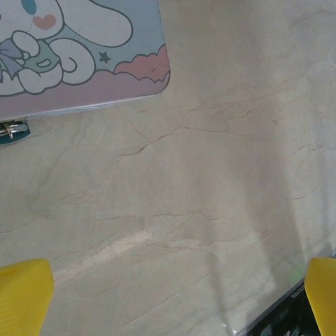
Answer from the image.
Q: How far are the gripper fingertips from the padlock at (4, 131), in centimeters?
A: About 12.5 cm from the padlock at (4, 131).
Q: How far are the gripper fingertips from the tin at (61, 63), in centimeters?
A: About 10.5 cm from the tin at (61, 63).
